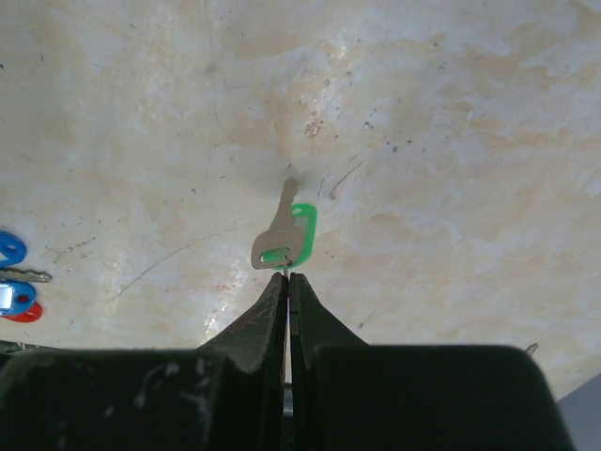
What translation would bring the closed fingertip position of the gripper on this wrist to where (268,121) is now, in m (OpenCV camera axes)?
(-0.011, -0.070, 0.022)

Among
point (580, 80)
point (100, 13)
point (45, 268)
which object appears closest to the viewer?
point (100, 13)

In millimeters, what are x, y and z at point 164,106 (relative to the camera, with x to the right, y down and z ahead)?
(-60, -54, 162)

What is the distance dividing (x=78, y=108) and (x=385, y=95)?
5.37 inches

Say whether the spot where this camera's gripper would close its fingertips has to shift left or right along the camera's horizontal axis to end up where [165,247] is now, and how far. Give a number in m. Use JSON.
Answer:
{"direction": "left", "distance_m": 0.073}

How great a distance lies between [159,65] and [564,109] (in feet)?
0.640

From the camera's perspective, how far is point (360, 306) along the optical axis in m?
0.260

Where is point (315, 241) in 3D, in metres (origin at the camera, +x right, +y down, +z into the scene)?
(0.009, 0.007, 0.218)

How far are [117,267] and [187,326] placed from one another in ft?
0.216

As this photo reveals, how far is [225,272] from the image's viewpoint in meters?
0.226

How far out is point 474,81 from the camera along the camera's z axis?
0.558ft

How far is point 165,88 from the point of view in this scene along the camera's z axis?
0.157m

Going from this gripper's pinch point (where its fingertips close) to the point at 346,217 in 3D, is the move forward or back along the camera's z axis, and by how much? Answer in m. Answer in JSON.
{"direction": "forward", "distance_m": 0.061}

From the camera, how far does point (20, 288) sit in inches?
8.34

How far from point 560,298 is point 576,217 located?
3.29 inches

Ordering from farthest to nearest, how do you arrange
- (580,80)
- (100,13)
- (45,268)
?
(45,268)
(580,80)
(100,13)

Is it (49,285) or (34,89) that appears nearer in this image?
(34,89)

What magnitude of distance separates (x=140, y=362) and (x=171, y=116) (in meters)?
0.152

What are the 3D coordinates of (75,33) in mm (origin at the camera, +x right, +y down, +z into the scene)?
(-87, -76, 141)

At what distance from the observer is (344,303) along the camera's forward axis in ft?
0.842

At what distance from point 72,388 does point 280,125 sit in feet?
0.508

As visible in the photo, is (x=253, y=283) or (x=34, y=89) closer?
(x=34, y=89)

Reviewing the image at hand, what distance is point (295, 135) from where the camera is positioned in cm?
17.7

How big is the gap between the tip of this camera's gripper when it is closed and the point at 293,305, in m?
0.043

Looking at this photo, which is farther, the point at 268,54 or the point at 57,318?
the point at 57,318

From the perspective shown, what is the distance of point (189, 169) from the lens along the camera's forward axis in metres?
0.181

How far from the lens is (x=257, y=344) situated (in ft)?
0.253
